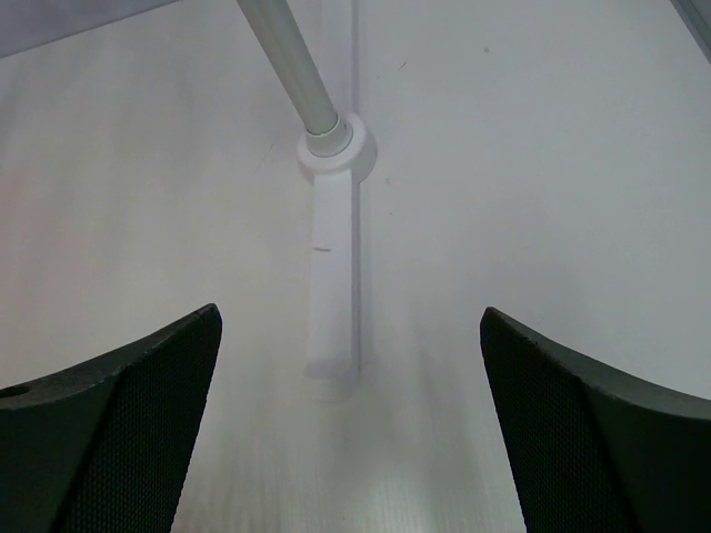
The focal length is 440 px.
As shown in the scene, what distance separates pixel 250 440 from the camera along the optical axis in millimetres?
274

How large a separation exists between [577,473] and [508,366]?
0.040 metres

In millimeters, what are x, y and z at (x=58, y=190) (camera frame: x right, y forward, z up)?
(-284, 409, 72)

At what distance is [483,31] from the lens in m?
0.365

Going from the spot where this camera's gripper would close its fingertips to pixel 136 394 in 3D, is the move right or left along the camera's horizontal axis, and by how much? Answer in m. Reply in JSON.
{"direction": "left", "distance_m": 0.045}

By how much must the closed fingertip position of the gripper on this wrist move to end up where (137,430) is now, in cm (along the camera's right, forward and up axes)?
(-4.5, -5.5, -1.8)

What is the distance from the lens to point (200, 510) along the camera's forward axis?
26.2 cm

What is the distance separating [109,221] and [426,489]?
1.088 feet

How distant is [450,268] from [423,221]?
40 millimetres

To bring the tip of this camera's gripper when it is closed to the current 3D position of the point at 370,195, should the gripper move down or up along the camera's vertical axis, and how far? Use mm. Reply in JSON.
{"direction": "up", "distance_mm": 70}

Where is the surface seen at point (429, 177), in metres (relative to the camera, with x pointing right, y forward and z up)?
(0.053, 0.320, 0.065)

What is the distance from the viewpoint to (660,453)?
62mm

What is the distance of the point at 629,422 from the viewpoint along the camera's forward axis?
69 millimetres

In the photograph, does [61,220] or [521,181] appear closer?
[521,181]

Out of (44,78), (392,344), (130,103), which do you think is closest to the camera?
(392,344)

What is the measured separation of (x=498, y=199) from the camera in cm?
30.0

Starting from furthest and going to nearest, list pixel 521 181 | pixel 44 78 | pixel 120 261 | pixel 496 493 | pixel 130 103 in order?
pixel 44 78
pixel 130 103
pixel 120 261
pixel 521 181
pixel 496 493

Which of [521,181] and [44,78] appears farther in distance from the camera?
[44,78]

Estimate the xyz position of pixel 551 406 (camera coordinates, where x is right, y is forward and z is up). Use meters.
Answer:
(0.043, 0.096, -0.031)

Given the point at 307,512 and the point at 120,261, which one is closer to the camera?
the point at 307,512

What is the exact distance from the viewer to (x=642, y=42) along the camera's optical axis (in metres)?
0.324

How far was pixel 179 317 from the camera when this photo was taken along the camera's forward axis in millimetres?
322

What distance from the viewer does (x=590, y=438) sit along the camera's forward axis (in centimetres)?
8.0

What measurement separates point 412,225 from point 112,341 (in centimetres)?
24.1

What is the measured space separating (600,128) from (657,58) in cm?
7.5

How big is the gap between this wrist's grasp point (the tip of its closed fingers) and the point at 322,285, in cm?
13.6

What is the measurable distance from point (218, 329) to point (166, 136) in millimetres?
321
